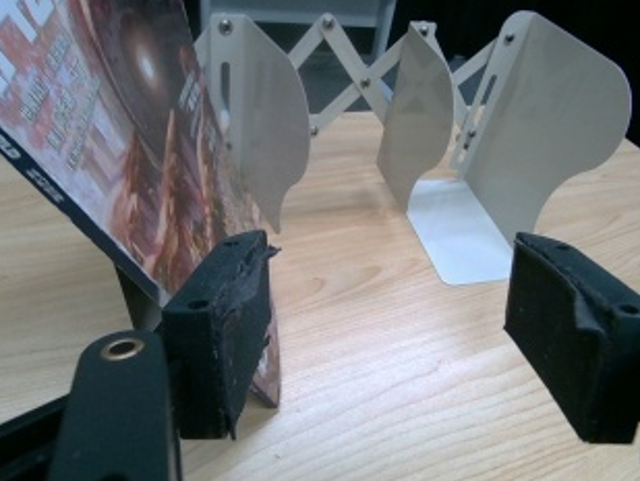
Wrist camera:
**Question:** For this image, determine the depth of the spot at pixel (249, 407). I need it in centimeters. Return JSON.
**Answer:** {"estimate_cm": 27.0}

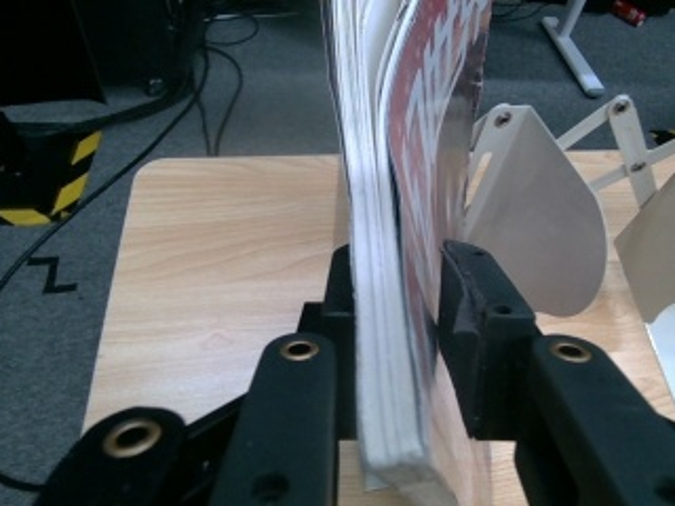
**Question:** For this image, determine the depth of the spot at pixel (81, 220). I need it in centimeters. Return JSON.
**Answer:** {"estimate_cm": 113.5}

